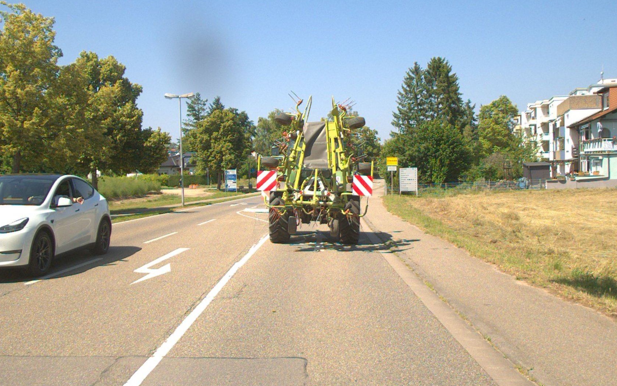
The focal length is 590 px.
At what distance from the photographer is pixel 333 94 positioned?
1334cm

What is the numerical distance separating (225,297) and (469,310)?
322 centimetres

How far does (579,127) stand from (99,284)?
59.5 m

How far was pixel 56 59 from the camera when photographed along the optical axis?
24386mm

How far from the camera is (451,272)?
10079mm

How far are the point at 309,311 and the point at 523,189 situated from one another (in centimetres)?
4493

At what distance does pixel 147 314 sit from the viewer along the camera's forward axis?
7029 millimetres

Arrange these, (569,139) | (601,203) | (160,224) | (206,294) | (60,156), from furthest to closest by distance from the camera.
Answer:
(569,139), (601,203), (60,156), (160,224), (206,294)

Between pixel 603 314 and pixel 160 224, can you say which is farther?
pixel 160 224

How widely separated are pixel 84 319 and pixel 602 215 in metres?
27.3

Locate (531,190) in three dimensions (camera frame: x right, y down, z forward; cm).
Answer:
(1770, -17, 4684)

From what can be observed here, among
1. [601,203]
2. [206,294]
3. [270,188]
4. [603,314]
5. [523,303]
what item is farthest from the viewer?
[601,203]

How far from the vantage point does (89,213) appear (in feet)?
38.2

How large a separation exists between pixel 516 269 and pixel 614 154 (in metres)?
43.4

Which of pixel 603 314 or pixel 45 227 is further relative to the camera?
pixel 45 227

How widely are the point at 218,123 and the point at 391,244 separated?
6048cm

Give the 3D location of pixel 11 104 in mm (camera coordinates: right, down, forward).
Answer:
(-13085, -3697, 26091)

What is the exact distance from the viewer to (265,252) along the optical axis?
1321cm

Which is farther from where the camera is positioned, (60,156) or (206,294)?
(60,156)

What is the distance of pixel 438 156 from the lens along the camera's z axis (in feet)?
174

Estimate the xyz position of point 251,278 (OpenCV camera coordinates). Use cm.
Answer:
(-94, 133, 972)

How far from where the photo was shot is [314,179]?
45.0 ft

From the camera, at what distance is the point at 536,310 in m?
6.96
